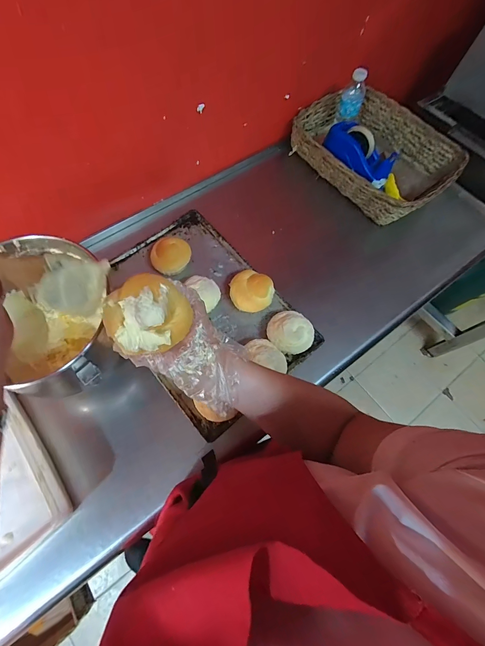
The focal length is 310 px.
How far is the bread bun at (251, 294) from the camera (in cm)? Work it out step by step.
Edge pixels: (229, 291), (274, 291)
True size ≈ 10.1 cm
Size in pixels = 274 - 229 = 45 px
Depth = focal length × true size / size in pixels = 310 × 10.1 / 45 = 69.6 cm
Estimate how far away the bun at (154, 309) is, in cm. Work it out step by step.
Edge pixels: (103, 314), (193, 314)
True size ≈ 10.1 cm
Size in pixels = 193 - 103 = 90 px
Depth = focal length × true size / size in pixels = 310 × 10.1 / 90 = 34.8 cm
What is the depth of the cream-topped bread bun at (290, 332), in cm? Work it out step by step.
Edge pixels: (266, 332), (315, 332)
True size ≈ 10.1 cm
Size in pixels = 315 - 266 = 49 px
Depth = focal length × true size / size in pixels = 310 × 10.1 / 49 = 63.9 cm
